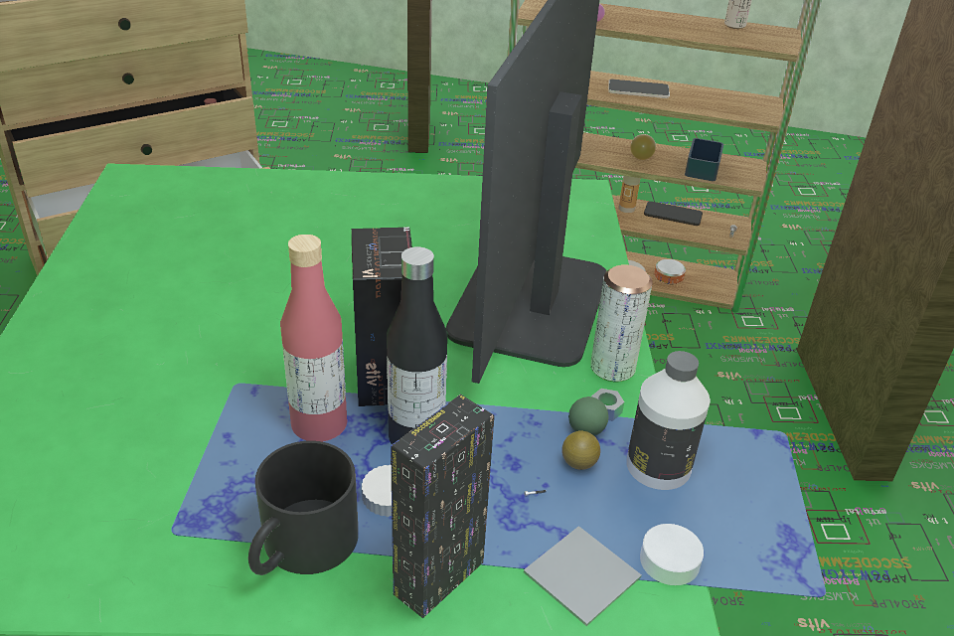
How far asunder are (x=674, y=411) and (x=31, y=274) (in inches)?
87.95

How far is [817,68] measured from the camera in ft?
11.180

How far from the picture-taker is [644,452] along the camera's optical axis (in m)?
0.942

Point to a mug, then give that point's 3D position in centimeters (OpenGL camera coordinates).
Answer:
[305,489], at (-16.7, -16.7, -91.4)

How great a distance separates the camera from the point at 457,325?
1.146m

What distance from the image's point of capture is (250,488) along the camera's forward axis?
0.938m

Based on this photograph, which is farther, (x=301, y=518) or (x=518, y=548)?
(x=518, y=548)

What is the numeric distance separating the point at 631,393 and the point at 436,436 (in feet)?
1.305

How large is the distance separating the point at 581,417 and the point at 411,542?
0.923 ft

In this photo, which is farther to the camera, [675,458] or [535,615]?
[675,458]

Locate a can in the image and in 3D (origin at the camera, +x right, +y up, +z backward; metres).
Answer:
(620, 322), at (0.158, -0.005, -1.033)

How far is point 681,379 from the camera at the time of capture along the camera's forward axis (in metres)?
0.893

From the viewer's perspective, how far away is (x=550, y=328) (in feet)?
3.769

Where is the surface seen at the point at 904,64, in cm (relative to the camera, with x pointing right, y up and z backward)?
(88.1, 52.3, -193.5)

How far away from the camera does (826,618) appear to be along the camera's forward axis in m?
1.831

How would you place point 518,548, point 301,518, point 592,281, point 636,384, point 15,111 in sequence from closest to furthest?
point 301,518
point 518,548
point 636,384
point 592,281
point 15,111

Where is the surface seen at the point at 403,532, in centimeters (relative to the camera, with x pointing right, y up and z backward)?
(-6.1, -17.7, -77.8)

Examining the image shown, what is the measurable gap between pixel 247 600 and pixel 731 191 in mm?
1882

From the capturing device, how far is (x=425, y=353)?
90.0 centimetres
